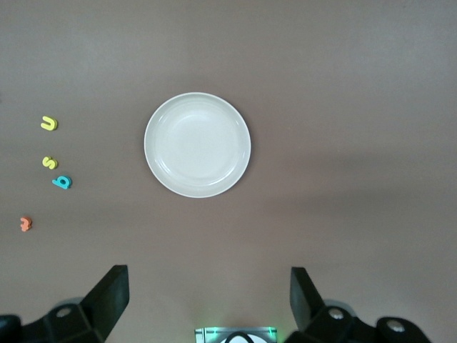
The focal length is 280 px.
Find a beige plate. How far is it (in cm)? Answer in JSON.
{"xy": [198, 145], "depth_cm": 53.5}
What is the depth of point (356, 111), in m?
0.520
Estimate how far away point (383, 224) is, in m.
0.581
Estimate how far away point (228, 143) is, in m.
0.531
